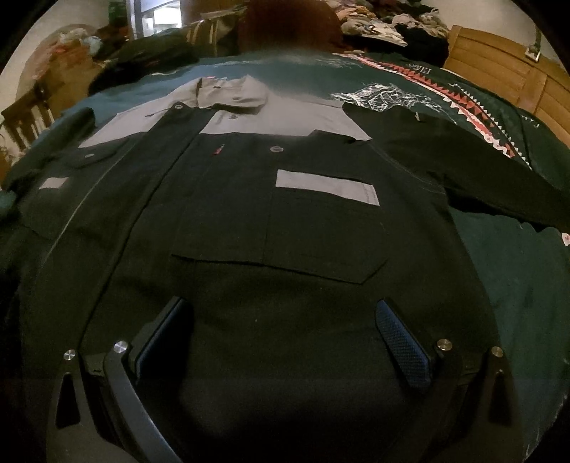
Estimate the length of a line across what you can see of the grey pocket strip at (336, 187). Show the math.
Physical span ≈ 7.3 cm
Opposite edges: (276, 176), (377, 195)
Apparent span = √((377 - 276)² + (195 - 176)²) = 103 px
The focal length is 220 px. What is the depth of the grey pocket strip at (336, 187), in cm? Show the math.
Distance = focal length × physical span / apparent span = 220 × 7.3 / 103 = 15.6 cm
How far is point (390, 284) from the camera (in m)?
0.10
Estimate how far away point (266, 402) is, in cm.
6.7
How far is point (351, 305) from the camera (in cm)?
9.7
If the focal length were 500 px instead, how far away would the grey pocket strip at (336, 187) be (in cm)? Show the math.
Distance = focal length × physical span / apparent span = 500 × 7.3 / 103 = 35.4 cm
